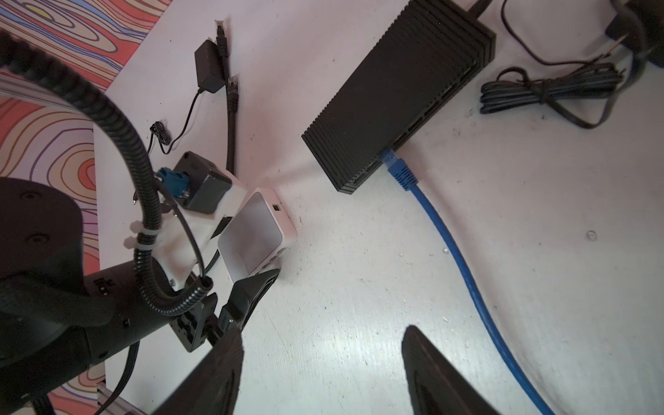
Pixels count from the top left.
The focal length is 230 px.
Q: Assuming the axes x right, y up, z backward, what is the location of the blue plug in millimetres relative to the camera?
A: 62, 28, -182
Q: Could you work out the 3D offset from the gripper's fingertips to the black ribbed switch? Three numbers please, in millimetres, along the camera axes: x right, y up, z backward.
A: 59, 133, -80
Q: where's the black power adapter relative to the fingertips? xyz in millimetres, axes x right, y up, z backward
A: -145, 223, -214
